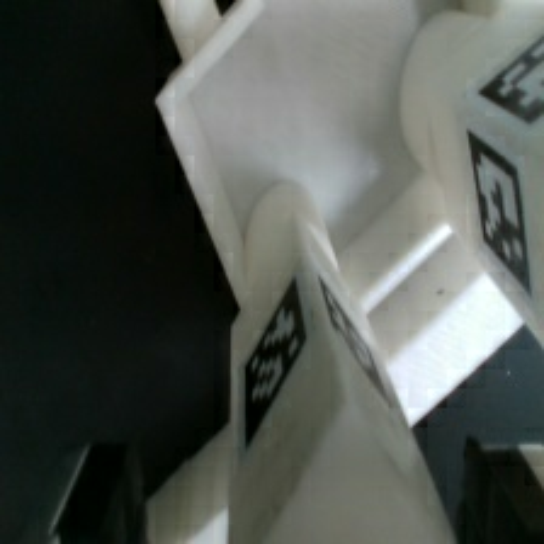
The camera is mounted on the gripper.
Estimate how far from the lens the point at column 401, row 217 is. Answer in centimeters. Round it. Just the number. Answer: 15
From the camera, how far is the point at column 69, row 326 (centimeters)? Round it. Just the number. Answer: 16
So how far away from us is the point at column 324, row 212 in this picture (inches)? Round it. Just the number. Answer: 6
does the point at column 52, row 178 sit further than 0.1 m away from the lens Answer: yes
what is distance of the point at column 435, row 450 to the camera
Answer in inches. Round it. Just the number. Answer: 7
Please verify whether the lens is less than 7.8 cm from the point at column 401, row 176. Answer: no
